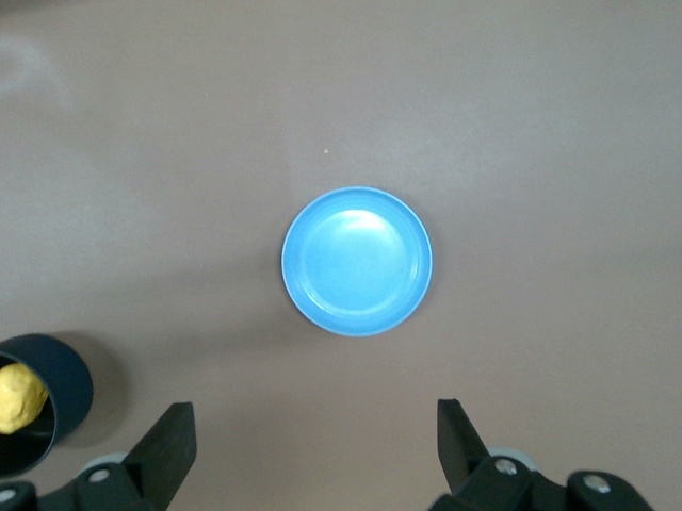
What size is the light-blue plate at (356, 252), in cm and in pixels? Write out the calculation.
True size ~ 19.8 cm
Edge pixels: (281, 261), (432, 261)
Size in pixels = 432 - 281 = 151 px
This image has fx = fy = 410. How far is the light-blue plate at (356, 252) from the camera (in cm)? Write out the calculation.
Depth = focal length * true size / size in pixels = 410 * 19.8 / 151 = 53.8 cm
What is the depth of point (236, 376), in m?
0.585
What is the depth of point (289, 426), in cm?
59.3
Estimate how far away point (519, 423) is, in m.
0.590
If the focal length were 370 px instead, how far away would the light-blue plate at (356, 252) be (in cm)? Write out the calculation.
Depth = focal length * true size / size in pixels = 370 * 19.8 / 151 = 48.5 cm
